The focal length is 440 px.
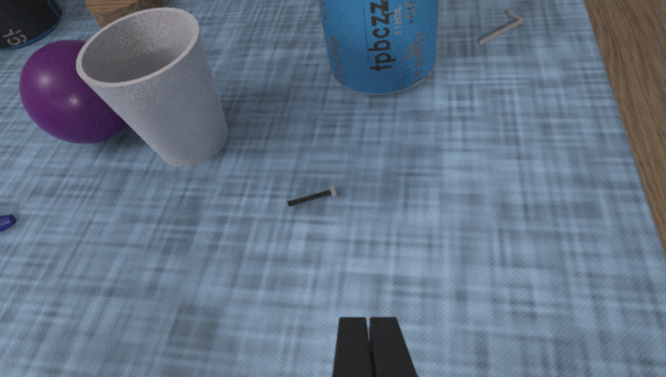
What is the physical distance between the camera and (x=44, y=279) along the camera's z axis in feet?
0.813

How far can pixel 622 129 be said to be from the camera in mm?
250

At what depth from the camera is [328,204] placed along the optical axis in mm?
250

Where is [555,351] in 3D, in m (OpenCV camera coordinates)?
(0.095, 0.069, 0.188)

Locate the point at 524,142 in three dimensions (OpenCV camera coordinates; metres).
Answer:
(0.111, -0.027, 0.255)

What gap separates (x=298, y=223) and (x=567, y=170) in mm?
150

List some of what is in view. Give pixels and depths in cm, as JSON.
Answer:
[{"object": "cylinder", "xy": [118, 9], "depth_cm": 37.2}, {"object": "ball", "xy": [65, 96], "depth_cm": 25.9}, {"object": "bolt", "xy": [312, 196], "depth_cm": 24.9}, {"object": "cup", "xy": [164, 96], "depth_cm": 22.9}, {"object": "hex key", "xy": [505, 29], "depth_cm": 31.3}]

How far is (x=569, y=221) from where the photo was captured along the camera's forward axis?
0.728 ft

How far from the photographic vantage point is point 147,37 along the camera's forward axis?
26.4 cm

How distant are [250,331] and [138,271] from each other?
0.252 feet

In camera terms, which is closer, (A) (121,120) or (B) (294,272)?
(B) (294,272)

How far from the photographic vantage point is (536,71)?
0.288m

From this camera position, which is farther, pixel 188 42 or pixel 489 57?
pixel 489 57

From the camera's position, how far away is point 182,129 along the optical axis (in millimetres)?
253

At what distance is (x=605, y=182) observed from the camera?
232 millimetres

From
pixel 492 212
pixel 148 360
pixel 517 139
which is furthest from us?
pixel 517 139

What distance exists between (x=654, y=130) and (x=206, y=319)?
126.6 cm

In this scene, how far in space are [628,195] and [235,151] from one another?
224 mm
